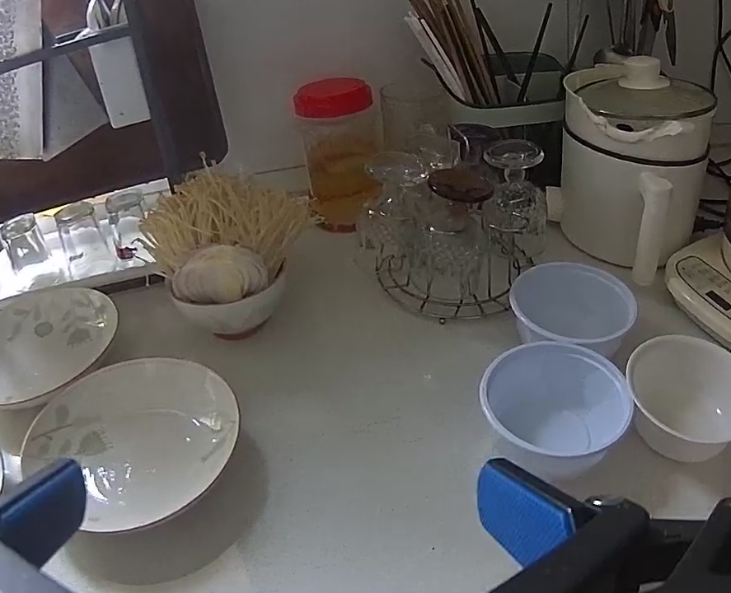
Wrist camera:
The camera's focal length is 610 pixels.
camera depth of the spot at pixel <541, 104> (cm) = 67
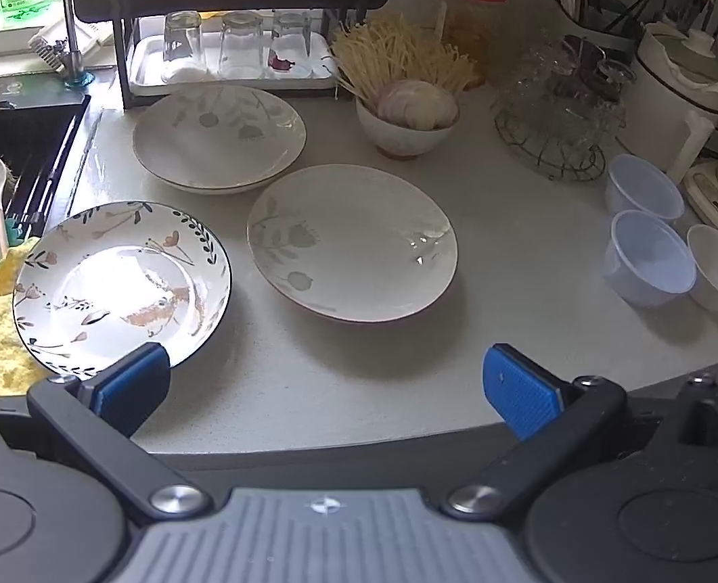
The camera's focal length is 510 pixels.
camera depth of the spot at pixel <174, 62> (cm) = 59
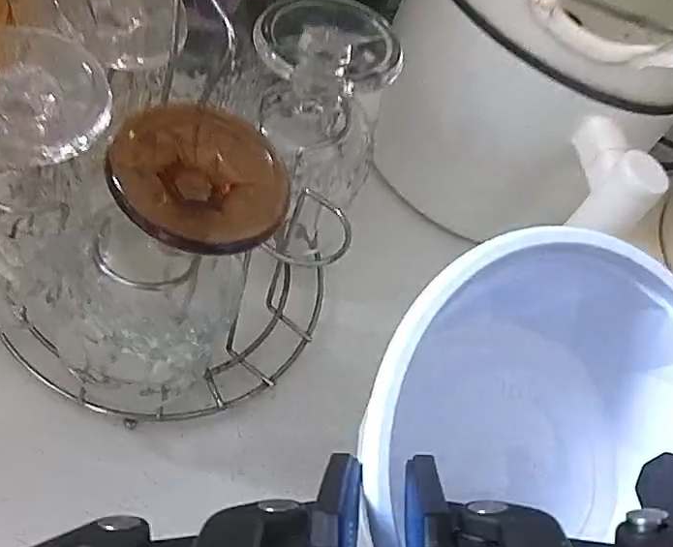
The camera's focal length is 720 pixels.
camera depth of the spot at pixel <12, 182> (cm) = 23
